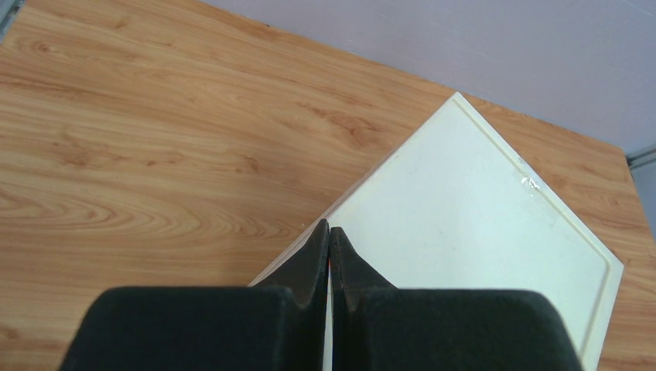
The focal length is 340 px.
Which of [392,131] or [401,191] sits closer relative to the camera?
[401,191]

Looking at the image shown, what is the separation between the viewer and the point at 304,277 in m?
0.086

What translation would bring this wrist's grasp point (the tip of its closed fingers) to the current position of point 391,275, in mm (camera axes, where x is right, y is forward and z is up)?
(29, 14, -24)

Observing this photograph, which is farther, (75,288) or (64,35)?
(64,35)

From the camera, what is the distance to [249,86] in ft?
1.505

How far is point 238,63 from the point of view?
46.6 cm

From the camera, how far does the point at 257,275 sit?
0.372m

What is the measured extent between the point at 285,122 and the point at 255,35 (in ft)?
0.494

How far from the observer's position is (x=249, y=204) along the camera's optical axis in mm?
399

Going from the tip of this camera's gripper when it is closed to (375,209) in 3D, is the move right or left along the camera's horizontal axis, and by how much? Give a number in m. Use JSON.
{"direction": "right", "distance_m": 0.022}

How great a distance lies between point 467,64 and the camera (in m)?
0.564

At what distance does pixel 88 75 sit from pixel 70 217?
0.172 m

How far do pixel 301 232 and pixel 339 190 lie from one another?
8.0 centimetres

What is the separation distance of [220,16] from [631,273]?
32.83 inches

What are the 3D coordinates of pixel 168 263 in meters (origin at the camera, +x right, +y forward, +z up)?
(-0.172, 0.344, -0.077)

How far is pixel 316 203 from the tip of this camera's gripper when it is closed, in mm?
282

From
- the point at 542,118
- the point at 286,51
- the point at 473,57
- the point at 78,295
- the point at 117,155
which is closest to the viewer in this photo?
the point at 78,295

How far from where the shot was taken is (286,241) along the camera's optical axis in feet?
1.307

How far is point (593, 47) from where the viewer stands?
0.520 meters

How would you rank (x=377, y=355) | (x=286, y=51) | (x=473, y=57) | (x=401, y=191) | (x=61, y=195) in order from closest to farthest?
(x=377, y=355) → (x=401, y=191) → (x=61, y=195) → (x=286, y=51) → (x=473, y=57)

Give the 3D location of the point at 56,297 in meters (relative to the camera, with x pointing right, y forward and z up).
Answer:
(-0.253, 0.301, -0.099)

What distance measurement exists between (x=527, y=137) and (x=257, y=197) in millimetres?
541

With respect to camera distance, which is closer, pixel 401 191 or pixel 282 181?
pixel 401 191

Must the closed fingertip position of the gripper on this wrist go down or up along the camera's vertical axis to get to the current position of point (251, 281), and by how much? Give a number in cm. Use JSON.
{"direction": "down", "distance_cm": 8.3}

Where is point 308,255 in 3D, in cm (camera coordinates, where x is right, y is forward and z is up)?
(-0.8, 10.3, -2.0)

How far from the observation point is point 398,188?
18.3 centimetres

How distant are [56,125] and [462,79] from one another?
0.595 m
